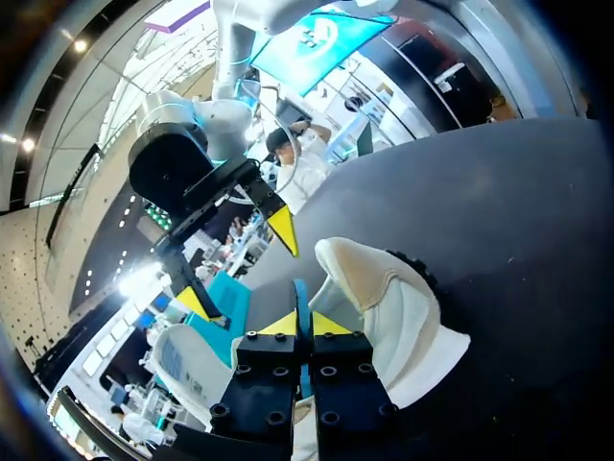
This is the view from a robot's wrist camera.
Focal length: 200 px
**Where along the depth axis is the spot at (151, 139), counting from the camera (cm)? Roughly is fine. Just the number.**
11

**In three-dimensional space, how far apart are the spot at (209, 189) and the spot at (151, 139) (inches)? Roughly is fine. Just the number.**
3

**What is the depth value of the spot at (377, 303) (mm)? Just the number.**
83

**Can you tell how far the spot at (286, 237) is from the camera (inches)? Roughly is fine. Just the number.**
6

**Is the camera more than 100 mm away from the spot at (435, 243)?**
yes

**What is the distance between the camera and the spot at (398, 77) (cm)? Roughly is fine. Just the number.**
120

